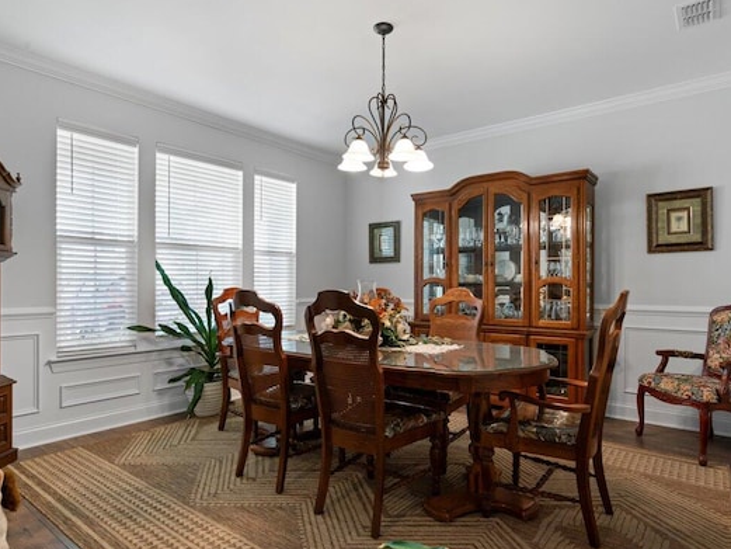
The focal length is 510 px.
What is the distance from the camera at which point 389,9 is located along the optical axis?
9.07 feet

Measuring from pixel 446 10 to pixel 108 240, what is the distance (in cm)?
288

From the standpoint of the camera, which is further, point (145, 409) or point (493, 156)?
point (493, 156)

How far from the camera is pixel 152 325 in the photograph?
4140 mm

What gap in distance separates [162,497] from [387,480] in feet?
3.92

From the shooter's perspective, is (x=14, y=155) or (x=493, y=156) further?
(x=493, y=156)

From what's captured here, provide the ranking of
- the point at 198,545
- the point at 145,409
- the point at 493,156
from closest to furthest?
1. the point at 198,545
2. the point at 145,409
3. the point at 493,156

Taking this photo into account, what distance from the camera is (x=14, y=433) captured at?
11.1ft

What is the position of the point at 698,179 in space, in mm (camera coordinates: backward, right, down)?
(-3742, 2492, -714)

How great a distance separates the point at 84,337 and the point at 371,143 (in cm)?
312

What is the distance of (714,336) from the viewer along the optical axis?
3456 mm

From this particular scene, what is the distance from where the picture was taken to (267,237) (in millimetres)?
5128

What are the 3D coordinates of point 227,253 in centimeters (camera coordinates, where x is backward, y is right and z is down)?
(-475, -128, -19)

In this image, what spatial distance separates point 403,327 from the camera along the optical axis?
294cm

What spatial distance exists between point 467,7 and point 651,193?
222 cm

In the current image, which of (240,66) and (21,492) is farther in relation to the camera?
(240,66)

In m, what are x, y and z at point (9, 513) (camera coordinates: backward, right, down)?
(-2.48, -1.72, 1.15)

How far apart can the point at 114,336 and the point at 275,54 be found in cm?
240

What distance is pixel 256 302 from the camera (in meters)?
2.69

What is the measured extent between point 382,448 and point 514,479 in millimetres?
807

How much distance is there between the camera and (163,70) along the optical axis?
363cm

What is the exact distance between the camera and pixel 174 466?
10.1ft

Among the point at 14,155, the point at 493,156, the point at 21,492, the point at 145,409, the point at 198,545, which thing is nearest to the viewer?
the point at 198,545
